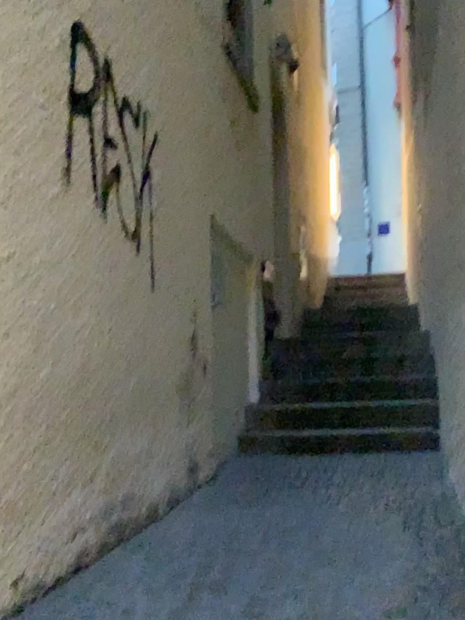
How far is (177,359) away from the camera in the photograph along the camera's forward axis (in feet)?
14.5

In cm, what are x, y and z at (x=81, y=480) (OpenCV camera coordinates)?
(-51, 58, 298)

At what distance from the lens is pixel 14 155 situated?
2548 mm

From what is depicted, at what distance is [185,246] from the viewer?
4.66 m

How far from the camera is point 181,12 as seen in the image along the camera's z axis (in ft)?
16.1

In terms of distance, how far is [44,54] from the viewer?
109 inches

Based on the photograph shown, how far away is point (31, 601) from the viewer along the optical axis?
2525mm

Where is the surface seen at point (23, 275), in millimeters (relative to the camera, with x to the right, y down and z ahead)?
(-600, -96, 2577)

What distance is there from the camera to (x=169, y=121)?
14.5 ft

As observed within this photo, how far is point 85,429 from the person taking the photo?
3054 millimetres

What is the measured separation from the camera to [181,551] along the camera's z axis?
319 centimetres
